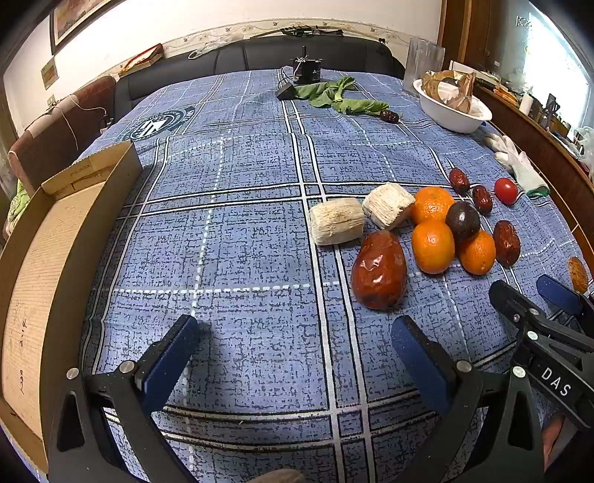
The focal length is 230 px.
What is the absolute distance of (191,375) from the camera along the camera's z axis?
94mm

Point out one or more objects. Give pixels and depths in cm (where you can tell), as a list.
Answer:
- big red date [379, 269]: 10.2 cm
- open cardboard box [37, 260]

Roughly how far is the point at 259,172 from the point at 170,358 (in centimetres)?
15.9

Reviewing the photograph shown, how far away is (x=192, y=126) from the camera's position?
26.4 centimetres

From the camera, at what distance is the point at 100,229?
0.131 m

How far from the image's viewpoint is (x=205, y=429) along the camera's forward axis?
78 millimetres

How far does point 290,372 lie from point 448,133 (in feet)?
1.235

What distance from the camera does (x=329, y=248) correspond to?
0.140 metres

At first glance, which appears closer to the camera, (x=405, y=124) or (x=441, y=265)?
(x=441, y=265)

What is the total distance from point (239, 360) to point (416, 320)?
0.097m

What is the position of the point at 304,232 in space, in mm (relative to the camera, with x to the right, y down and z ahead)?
(5, -12, 148)

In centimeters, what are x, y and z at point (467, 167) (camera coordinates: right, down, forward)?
(20.8, -10.0, 20.5)

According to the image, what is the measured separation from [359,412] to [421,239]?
0.318 feet

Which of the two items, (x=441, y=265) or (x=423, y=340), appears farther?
(x=441, y=265)

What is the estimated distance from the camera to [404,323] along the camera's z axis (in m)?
0.092

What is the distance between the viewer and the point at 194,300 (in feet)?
0.392

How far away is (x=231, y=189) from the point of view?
17.5cm

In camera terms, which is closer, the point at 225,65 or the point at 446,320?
the point at 446,320
